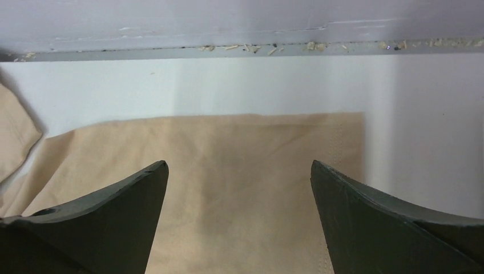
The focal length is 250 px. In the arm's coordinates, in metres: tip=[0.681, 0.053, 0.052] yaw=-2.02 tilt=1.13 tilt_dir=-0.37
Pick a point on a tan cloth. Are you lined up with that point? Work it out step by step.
Tan cloth: at (228, 148)
Spot straight below the gripper: (247, 172)
Gap right in the image ≈ -0.014 m
Gap up in the image ≈ 0.019 m
Image right, in the arm's axes = (cos(yaw), sin(yaw)) = (cos(-2.02), sin(-2.02)) = (-0.434, -0.901)
Image up, in the arm's axes = (-sin(yaw), cos(yaw)) = (0.901, -0.434)
Move = gap right × image right + gap up × image up = -0.014 × (-0.434, -0.901) + 0.019 × (0.901, -0.434) = (0.023, 0.004) m
Target = tip + move = (0.681, 0.053) + (0.023, 0.004) = (0.704, 0.057) m
Length of the move = √(0.023² + 0.004²) = 0.023 m
Lined up (within 0.02 m)? 0.023 ≥ 0.02, so no
